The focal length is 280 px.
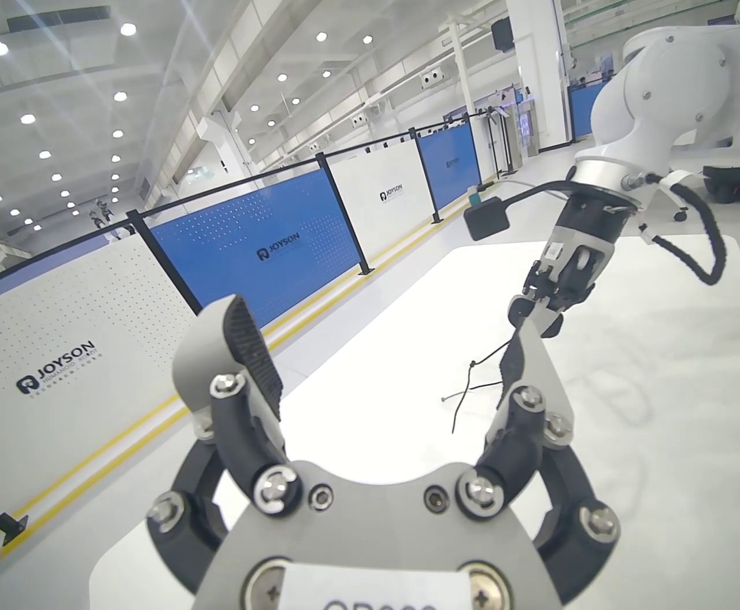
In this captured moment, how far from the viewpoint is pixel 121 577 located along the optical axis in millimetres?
303

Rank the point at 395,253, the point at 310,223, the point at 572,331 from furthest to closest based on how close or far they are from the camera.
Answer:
the point at 395,253
the point at 310,223
the point at 572,331

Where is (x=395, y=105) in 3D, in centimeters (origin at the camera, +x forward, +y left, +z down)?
(527.0, -36.0, -388.4)

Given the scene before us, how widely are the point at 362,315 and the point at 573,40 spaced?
5.52m

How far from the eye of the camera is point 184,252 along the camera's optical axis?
5.094 feet

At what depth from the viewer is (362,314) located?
201.9 centimetres

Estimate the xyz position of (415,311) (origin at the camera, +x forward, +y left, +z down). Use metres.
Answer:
(0.603, -0.087, 0.013)

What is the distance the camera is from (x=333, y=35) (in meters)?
4.00

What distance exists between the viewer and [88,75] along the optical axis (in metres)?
3.52

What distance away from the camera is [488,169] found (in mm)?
4131

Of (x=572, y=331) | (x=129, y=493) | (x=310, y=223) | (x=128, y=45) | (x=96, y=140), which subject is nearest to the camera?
(x=572, y=331)

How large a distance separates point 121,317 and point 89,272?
9.93 inches

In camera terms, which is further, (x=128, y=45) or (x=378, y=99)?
(x=378, y=99)

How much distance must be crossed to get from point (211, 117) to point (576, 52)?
635.6 centimetres

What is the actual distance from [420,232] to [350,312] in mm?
1557

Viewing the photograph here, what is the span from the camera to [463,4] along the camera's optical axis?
3.83 metres

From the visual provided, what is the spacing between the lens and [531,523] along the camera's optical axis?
22.8 cm

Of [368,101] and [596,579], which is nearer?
[596,579]

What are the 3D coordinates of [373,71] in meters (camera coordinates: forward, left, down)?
(4.908, 0.067, -4.301)

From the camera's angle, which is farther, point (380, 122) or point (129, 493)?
point (380, 122)

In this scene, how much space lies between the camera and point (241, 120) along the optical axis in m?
5.45

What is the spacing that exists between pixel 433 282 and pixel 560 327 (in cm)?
38.9

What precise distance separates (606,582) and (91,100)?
22.599 ft
